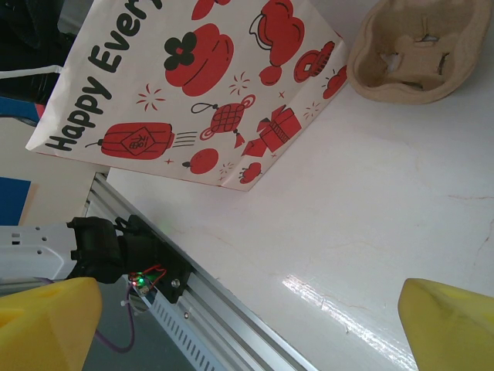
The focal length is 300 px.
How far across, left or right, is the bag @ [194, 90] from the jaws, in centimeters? left: 4.5 cm
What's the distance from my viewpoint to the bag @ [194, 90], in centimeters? 25.0 cm
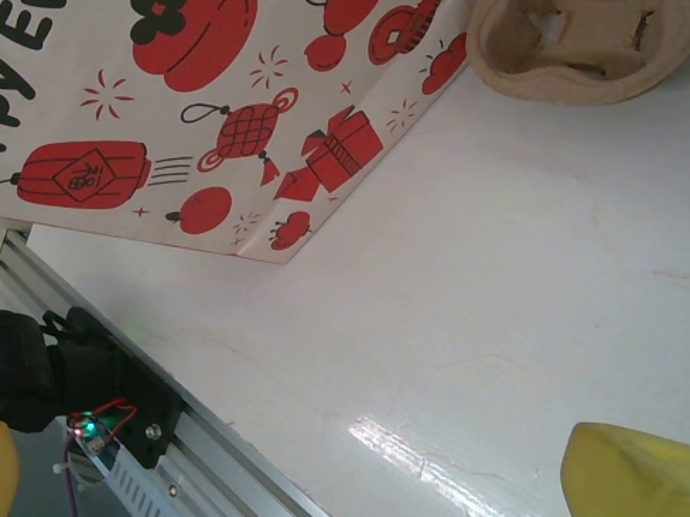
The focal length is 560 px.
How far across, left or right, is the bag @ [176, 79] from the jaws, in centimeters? left: 5.0 cm
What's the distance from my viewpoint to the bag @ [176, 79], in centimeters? 24.6 cm
